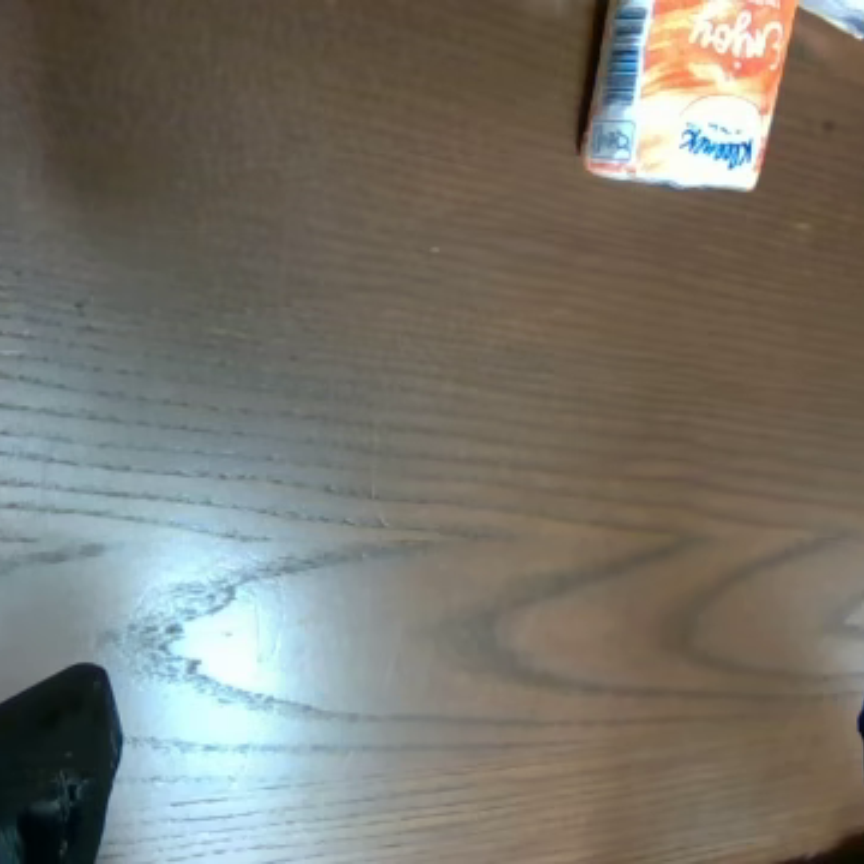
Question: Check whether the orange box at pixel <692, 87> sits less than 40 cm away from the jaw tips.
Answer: Yep

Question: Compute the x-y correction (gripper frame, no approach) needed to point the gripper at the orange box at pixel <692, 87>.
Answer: 6.1 cm right, then 6.3 cm up

